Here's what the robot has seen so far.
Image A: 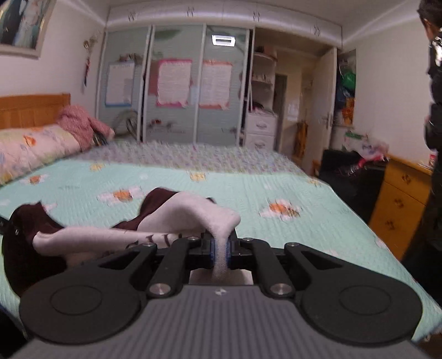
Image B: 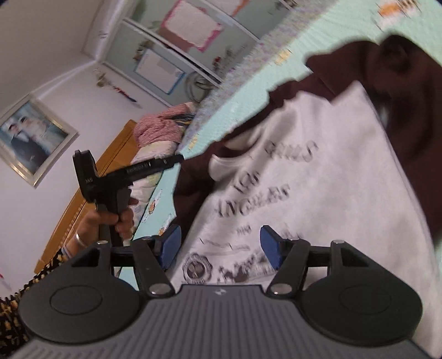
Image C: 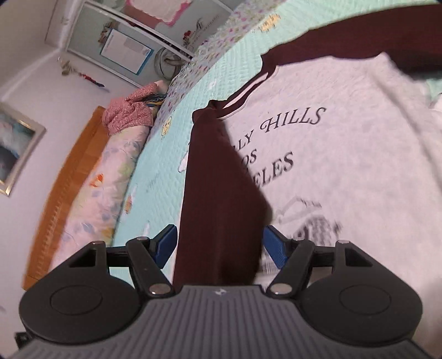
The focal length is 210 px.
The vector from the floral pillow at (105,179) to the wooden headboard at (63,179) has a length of 0.69m.
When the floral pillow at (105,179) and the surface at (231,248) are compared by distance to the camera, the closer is the surface at (231,248).
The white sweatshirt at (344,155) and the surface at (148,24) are 2.39m apart.
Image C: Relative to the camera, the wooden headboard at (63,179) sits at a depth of 1.24m.
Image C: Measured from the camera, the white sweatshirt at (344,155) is 0.15m away.
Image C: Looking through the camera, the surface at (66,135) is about 1.47m away.
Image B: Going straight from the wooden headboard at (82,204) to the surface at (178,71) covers 1.86m.
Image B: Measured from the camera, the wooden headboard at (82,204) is 1.36m away.
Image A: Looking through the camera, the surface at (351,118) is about 2.11m away.
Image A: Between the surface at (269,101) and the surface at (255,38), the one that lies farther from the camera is the surface at (269,101).
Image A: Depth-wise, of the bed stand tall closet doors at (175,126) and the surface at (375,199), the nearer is the surface at (375,199).
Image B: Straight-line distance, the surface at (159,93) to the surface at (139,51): 0.67m.
